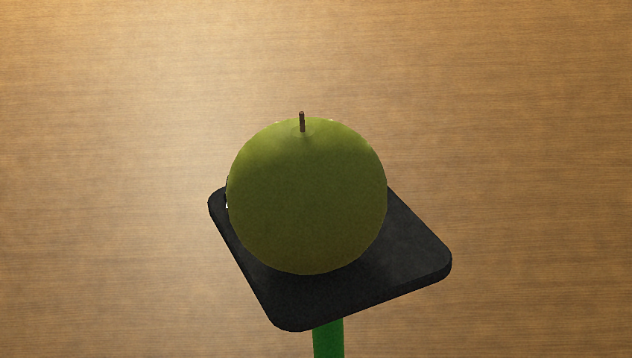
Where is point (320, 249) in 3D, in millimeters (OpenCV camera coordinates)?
(2, 33, 333)

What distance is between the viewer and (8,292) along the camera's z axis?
2.189 feet

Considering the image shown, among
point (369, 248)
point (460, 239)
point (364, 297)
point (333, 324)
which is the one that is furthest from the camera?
point (460, 239)

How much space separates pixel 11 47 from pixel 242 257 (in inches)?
35.90

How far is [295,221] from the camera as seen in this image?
12.85 inches

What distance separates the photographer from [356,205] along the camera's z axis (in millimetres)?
332

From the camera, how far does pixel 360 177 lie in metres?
0.334

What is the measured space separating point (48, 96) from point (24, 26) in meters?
0.288

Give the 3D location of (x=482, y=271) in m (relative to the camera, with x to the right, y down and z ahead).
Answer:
(0.153, 0.085, 0.661)

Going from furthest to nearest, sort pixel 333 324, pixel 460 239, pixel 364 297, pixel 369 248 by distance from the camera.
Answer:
pixel 460 239, pixel 333 324, pixel 369 248, pixel 364 297

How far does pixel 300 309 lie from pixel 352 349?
254mm

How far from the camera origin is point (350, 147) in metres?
0.341

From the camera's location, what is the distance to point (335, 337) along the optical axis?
1.459 feet

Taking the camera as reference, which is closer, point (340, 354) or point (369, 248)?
point (369, 248)

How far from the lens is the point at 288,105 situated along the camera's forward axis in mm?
939

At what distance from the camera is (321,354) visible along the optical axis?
45.3 cm

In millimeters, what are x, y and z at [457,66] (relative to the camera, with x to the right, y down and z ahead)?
(199, -157, 1008)

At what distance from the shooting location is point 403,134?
0.865m

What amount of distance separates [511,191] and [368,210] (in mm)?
460

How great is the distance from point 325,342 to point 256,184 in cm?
15.4

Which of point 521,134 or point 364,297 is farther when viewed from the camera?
point 521,134

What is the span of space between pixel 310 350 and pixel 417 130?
36.7cm

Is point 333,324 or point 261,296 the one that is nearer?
point 261,296
